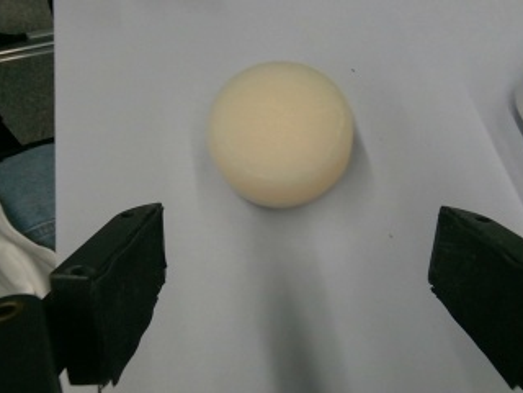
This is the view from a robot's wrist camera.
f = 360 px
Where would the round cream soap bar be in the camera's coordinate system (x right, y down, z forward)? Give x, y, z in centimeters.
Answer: (0.7, -2.7, 14.8)
